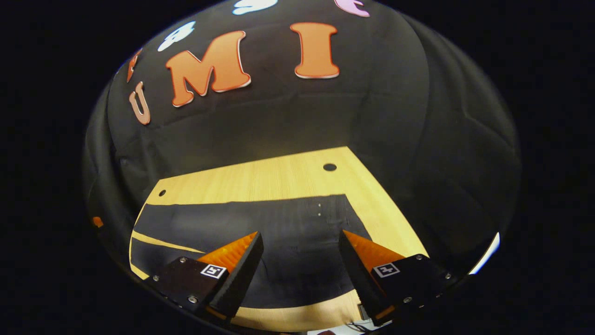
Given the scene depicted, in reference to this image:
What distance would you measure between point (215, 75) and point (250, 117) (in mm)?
230

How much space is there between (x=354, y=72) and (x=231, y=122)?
50.1 cm

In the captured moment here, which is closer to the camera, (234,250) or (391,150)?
(234,250)

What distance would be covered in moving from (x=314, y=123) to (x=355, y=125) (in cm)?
19.2

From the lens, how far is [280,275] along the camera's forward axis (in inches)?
9.93

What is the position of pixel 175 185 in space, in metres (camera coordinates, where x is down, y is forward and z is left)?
(0.081, 0.562, 0.622)

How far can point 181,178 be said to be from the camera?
0.601 m

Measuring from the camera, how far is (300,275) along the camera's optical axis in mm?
253

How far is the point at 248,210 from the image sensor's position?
41.6cm

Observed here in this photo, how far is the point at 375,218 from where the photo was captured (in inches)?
15.17

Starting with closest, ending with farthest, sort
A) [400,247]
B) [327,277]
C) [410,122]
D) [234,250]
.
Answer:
[234,250] < [327,277] < [400,247] < [410,122]

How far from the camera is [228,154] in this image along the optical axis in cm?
59.4

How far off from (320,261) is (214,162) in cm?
62.1

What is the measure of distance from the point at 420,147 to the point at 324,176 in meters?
0.465

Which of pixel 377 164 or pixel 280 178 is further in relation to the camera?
pixel 377 164

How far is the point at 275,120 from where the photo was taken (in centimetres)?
51.3

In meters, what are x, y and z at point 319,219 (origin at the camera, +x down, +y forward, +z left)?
(0.149, 0.386, -0.056)

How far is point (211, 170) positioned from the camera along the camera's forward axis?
632mm

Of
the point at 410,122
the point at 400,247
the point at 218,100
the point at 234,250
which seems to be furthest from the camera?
the point at 410,122

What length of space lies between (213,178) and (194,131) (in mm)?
250

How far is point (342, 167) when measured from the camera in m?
0.592

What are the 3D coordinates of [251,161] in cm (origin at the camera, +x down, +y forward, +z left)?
(-5.0, 64.9, 21.4)

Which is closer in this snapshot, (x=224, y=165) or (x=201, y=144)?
(x=201, y=144)
